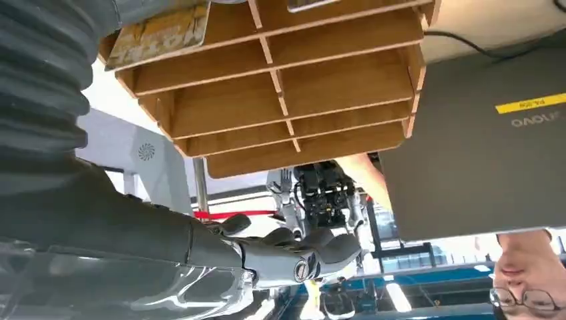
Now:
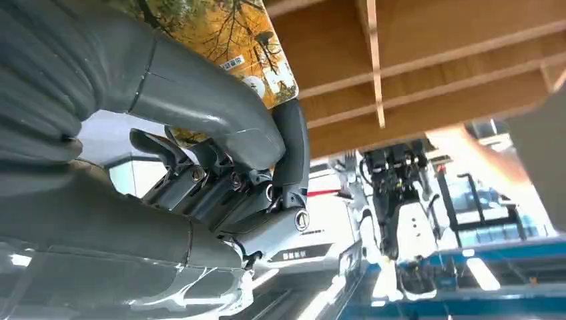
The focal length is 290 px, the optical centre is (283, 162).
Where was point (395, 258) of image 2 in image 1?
[320, 280]
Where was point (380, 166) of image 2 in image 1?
[312, 191]
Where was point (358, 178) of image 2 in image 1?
[292, 200]
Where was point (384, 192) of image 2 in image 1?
[315, 215]
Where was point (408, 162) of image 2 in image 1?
[338, 189]
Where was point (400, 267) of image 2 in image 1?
[324, 289]
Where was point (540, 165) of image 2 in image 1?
[398, 192]
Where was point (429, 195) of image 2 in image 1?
[355, 221]
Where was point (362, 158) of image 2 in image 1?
[296, 181]
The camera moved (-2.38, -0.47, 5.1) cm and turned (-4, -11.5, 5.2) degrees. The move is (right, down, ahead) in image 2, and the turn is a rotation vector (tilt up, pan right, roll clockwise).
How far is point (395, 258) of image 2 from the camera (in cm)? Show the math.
In image 1: (320, 280)
Lens distortion: small
Without the rotation = (320, 280) rotated by (4, 11.5, -5.2) degrees = (390, 256)
Parallax in x = 390 - 395 = -5 px, too small to triangulate
Estimated depth ~ 197.2 cm
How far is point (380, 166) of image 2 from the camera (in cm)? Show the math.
In image 1: (312, 191)
Lens distortion: small
Without the rotation = (312, 191) rotated by (4, 11.5, -5.2) degrees = (374, 166)
Parallax in x = 374 - 380 = -6 px, too small to triangulate
Estimated depth ~ 210.0 cm
